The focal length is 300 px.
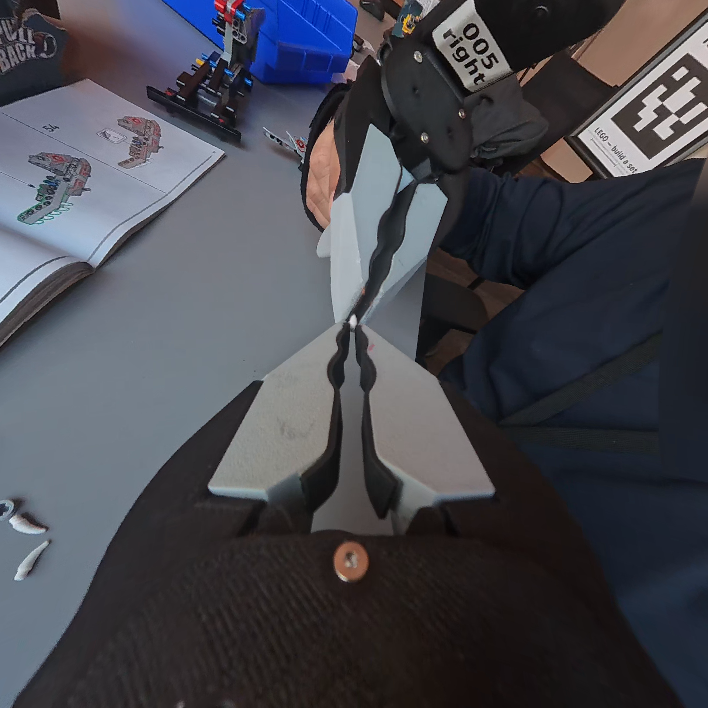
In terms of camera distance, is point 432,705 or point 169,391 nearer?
point 432,705

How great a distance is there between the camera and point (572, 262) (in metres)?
0.31

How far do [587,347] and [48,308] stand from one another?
387mm

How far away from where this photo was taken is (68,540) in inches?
5.07

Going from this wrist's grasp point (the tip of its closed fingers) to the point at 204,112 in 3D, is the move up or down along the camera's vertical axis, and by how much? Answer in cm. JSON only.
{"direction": "up", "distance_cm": 25.0}

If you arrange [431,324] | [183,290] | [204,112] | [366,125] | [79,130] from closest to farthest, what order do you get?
[366,125], [183,290], [79,130], [204,112], [431,324]

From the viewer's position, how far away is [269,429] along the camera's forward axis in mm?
79

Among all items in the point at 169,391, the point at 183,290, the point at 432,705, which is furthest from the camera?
the point at 183,290

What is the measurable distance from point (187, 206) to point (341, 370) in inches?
9.28

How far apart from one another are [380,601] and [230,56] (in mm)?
492

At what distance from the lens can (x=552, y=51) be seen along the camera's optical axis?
0.14 meters

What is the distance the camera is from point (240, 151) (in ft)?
1.06

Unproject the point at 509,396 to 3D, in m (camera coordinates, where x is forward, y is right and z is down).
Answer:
(0.294, 0.154, 0.042)

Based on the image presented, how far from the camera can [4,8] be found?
199 millimetres

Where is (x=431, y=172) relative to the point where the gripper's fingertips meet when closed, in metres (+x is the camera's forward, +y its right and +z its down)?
(0.024, 0.046, -0.093)

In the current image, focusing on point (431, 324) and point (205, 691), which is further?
point (431, 324)

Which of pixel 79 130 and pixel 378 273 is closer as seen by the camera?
pixel 378 273

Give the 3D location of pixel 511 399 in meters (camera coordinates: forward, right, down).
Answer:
(0.291, 0.154, 0.045)

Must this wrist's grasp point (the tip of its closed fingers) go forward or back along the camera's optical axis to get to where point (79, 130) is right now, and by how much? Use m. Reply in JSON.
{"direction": "forward", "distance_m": 0.089}

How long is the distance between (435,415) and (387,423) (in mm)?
14

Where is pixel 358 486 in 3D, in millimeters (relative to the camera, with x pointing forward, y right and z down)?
(196, 3, 88)

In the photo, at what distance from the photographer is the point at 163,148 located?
0.892 feet

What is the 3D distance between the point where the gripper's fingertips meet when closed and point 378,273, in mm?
34

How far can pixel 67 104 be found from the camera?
0.817 feet

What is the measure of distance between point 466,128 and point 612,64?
5995 mm

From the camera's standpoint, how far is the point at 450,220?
182 millimetres

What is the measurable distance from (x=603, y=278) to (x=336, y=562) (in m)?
0.35
